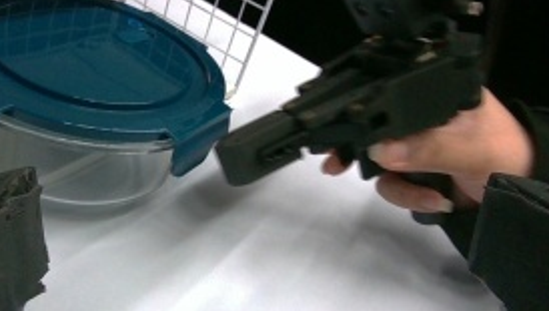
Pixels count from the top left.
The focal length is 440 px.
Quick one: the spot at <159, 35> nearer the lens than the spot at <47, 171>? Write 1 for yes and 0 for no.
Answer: 0
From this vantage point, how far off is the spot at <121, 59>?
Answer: 23.3 centimetres.
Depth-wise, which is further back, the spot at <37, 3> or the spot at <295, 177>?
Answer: The spot at <295, 177>.
